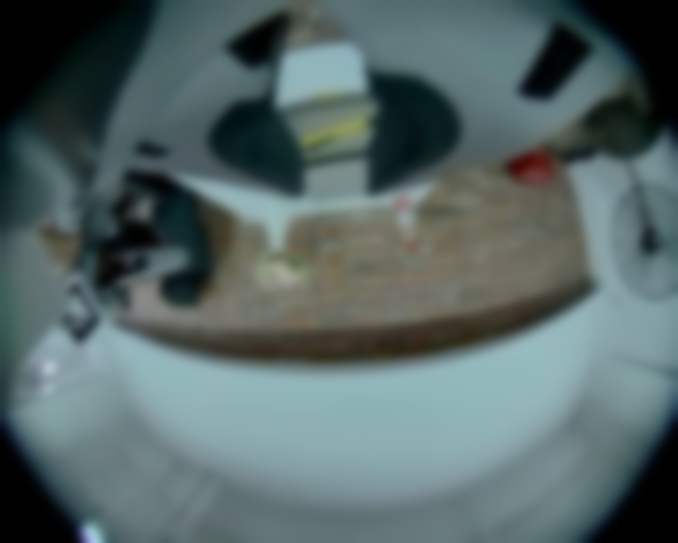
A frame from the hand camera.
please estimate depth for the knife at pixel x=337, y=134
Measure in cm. 26.6 centimetres
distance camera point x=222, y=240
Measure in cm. 73.5 centimetres
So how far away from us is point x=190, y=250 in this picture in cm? 60.7 centimetres
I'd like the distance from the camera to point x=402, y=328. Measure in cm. 64.8 centimetres
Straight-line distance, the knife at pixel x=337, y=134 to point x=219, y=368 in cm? 96.6 centimetres
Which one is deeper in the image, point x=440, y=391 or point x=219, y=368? Point x=219, y=368
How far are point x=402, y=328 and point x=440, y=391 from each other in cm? 31.5 centimetres
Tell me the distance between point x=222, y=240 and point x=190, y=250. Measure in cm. 17.8 centimetres
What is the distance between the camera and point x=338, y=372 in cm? 54.3 centimetres
